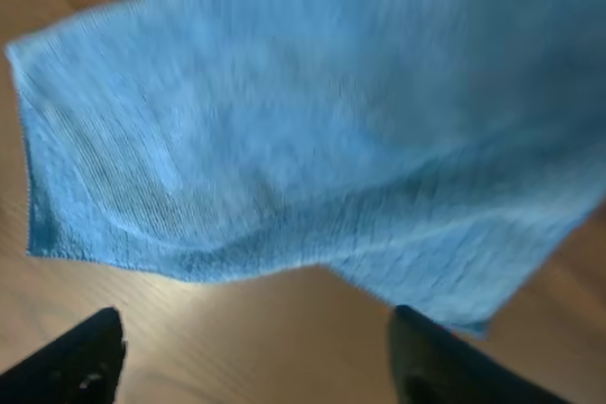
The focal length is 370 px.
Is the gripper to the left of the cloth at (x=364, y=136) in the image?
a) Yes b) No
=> a
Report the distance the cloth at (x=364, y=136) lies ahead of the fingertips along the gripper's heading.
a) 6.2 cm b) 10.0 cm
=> b
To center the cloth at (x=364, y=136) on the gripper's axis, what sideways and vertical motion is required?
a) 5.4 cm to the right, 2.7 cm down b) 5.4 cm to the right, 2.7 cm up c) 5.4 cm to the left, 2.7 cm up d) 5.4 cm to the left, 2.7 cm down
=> b
